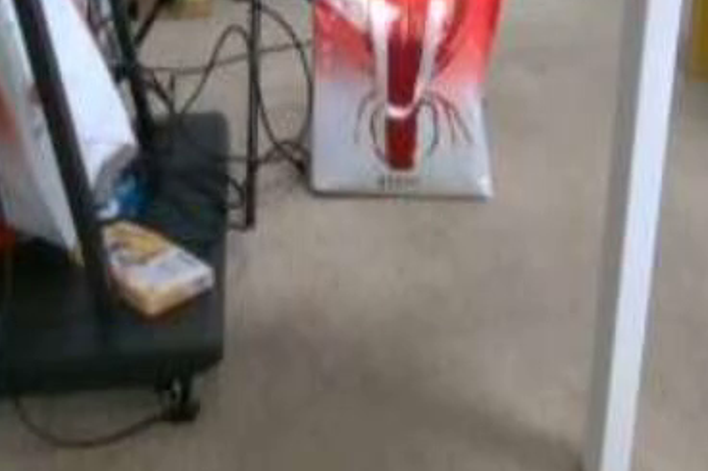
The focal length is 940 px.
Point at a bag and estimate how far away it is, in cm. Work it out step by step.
Position in the image: (404, 6)
Opposite edges: (315, 60), (488, 65)
Apparent span = √((488 − 315)² + (65 − 60)²) = 173 px
Actual span ≈ 26.6 cm
Depth = focal length × actual span / apparent span = 940 × 26.6 / 173 = 144.5 cm
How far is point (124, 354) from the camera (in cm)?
101.3
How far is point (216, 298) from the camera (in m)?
1.095
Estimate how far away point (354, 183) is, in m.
1.522
